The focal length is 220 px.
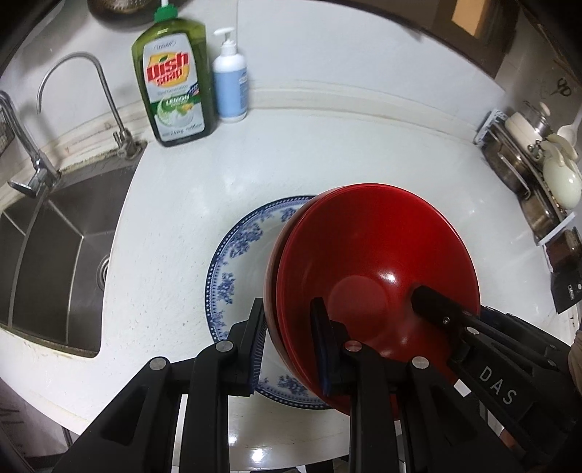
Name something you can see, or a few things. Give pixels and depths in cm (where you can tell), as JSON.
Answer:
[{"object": "white pump bottle", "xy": [230, 84], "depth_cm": 28.6}, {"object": "steel sink", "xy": [55, 262]}, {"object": "green dish soap bottle", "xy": [175, 84], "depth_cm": 22.4}, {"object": "blue-and-white patterned plate", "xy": [236, 255], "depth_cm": 21.5}]

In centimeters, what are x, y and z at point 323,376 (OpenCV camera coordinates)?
(1.3, 4.6, 7.0)

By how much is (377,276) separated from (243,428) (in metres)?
0.182

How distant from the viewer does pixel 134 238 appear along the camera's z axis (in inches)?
9.36

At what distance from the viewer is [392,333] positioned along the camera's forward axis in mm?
136

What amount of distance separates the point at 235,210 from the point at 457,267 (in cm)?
24.0

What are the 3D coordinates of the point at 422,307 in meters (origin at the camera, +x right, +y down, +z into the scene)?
(0.086, 0.039, 0.122)

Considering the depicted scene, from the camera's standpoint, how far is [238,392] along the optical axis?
0.064 metres

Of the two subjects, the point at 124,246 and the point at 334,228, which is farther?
the point at 124,246

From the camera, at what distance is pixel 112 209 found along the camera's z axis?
39.7 cm

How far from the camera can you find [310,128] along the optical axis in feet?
1.206

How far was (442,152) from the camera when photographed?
0.404m

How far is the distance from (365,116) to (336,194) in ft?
1.423

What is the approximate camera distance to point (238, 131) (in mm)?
348

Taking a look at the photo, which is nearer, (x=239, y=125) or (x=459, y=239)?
(x=459, y=239)

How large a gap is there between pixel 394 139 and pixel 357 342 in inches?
17.69

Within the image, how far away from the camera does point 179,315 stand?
20.3 centimetres

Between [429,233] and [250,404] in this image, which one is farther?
[250,404]
